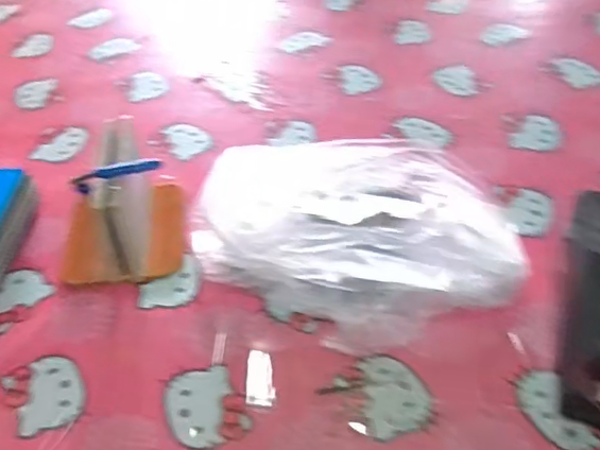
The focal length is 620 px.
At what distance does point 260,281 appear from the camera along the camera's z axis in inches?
26.06

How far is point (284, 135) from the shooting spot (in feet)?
2.794

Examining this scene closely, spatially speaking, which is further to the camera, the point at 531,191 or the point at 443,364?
the point at 531,191

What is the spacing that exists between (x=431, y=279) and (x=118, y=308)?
1.052 ft

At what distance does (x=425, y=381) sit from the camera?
1.934ft

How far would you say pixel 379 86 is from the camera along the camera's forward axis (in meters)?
0.916

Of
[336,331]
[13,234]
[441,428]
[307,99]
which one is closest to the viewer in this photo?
[441,428]

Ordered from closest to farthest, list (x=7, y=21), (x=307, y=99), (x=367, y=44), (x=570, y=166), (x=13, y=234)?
(x=13, y=234), (x=570, y=166), (x=307, y=99), (x=367, y=44), (x=7, y=21)

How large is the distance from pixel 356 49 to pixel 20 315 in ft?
2.120

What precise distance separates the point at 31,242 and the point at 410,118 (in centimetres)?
51.5

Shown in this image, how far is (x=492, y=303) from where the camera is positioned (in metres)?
0.618

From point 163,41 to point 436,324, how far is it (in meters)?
0.671

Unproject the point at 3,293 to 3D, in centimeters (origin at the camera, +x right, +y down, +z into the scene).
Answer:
(-32.3, 7.4, 66.3)

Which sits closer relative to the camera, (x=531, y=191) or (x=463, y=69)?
(x=531, y=191)

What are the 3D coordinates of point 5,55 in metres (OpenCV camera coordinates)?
(-0.503, -0.289, 1.024)

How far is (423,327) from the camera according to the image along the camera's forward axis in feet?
2.034

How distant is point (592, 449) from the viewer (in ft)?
1.783

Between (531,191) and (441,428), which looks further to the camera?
(531,191)

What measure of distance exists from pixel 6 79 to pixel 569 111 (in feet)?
2.763

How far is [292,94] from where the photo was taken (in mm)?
913

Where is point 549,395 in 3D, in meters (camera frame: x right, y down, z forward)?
(0.219, 0.150, 0.575)

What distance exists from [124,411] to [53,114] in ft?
1.718

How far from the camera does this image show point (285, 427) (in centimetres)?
55.8
